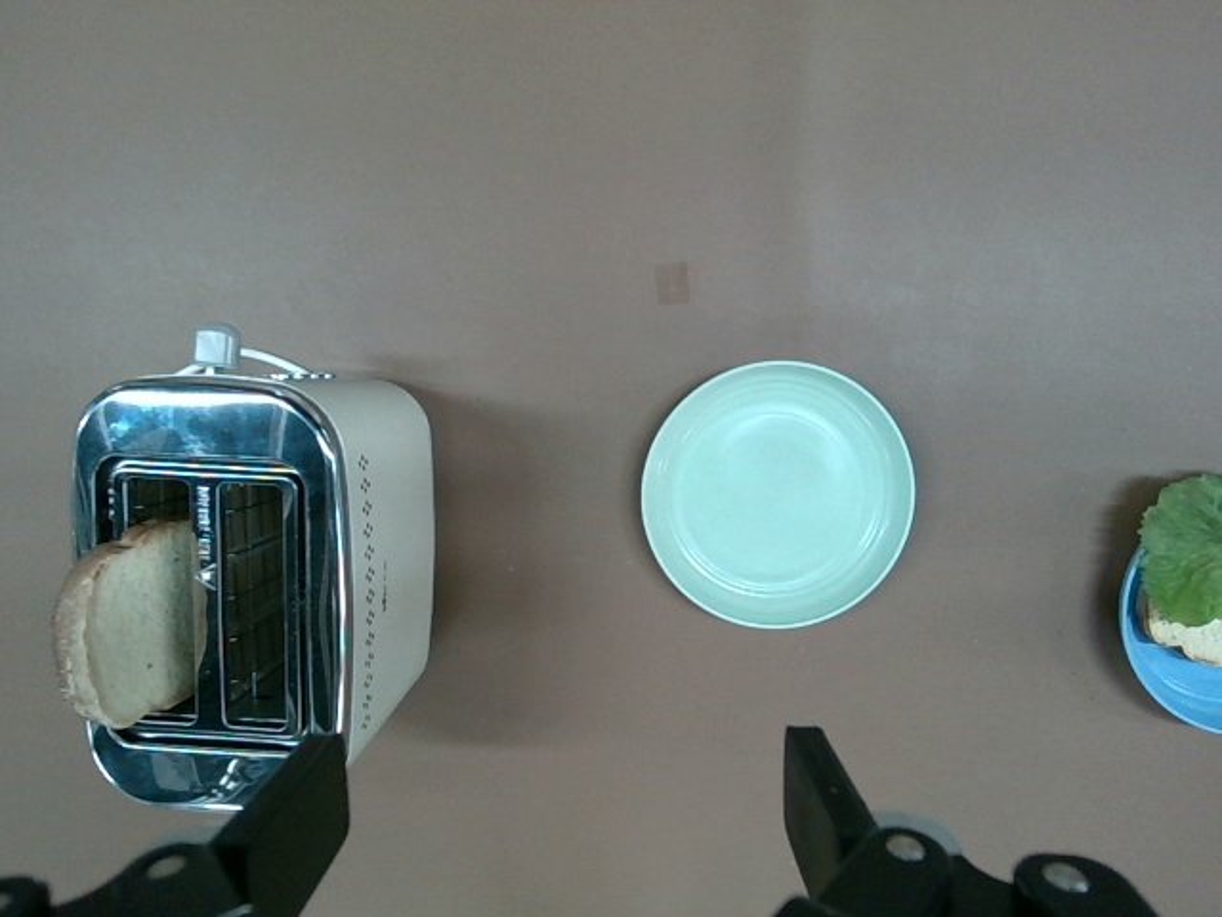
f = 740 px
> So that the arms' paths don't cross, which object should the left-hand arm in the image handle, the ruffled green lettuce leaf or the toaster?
The toaster
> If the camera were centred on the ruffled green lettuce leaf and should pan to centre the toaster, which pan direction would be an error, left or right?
Right
